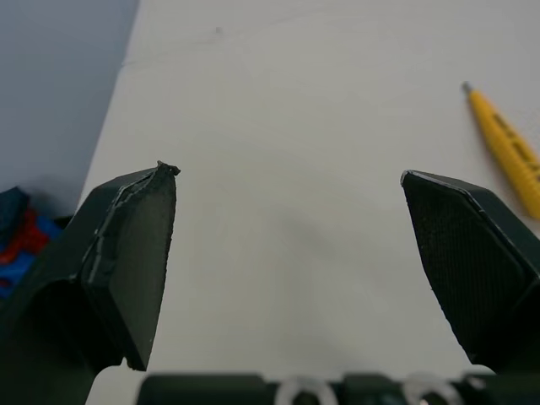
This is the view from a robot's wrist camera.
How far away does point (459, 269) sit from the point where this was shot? 7.1 cm
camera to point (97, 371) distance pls 6.3 cm
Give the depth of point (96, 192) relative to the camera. 7.0 cm
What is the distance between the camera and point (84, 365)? 6.1 cm
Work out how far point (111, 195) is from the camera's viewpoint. 6.8 cm
